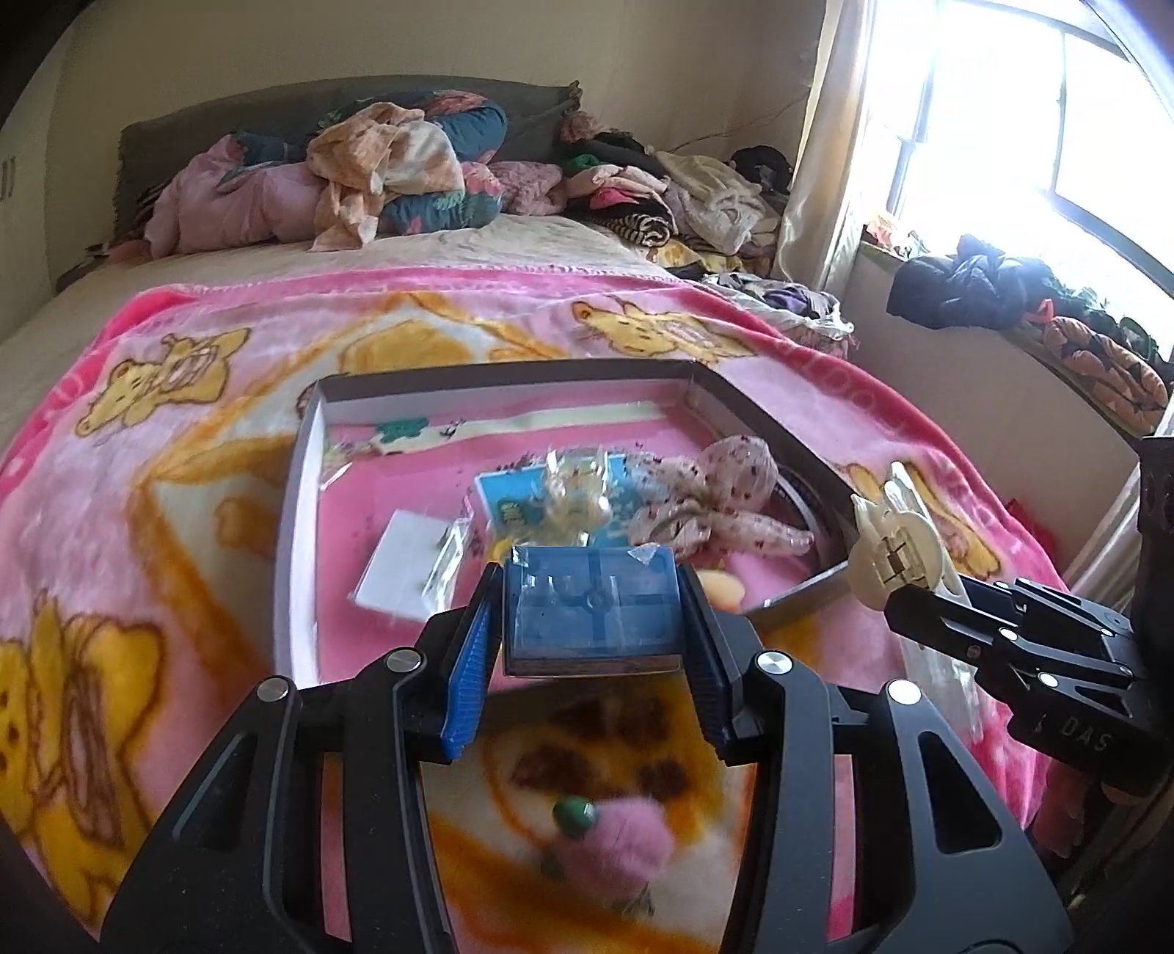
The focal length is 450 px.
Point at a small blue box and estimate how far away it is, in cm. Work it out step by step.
Pixel: (590, 608)
Edge pixels: (503, 612), (682, 610)
Size in the image = sqrt((682 - 503)^2 + (612 - 610)^2) = 179 px
Physical size: about 4.1 cm
Depth = focal length * physical size / size in the image = 450 * 4.1 / 179 = 10.3 cm
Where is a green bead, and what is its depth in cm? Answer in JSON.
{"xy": [572, 814], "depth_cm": 11.5}
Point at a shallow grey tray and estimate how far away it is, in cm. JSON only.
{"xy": [293, 499], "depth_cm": 17.9}
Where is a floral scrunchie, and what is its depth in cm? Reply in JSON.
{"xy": [712, 499], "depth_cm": 24.1}
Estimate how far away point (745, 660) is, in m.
0.08
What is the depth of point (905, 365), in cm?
135.2
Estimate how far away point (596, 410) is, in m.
0.34
